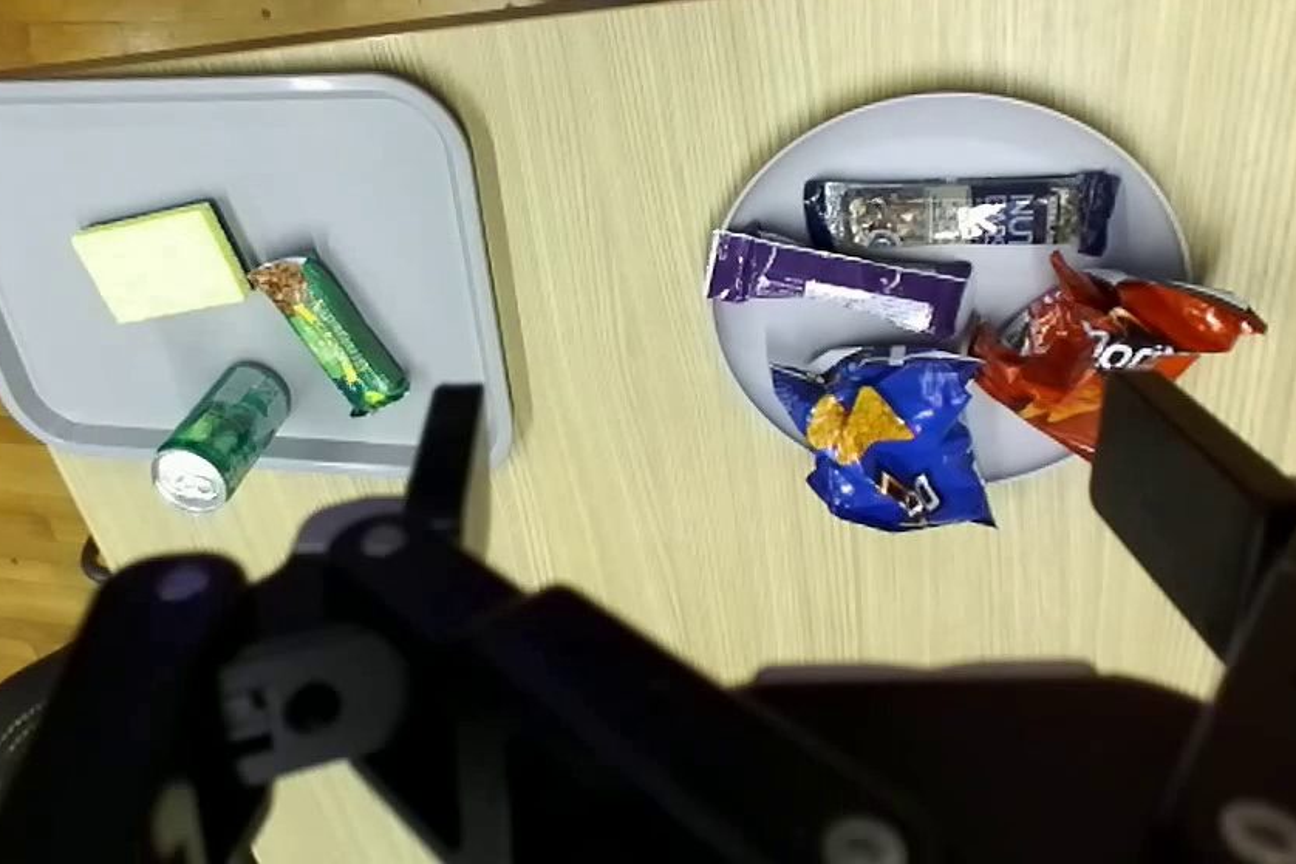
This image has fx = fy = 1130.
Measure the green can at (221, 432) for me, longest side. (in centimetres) 11
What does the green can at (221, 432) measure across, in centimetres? 5
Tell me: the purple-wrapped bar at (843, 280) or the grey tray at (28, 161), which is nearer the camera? purple-wrapped bar
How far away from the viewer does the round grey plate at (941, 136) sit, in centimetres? 62
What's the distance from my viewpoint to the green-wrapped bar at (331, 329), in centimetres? 75
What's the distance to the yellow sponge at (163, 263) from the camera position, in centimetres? 76
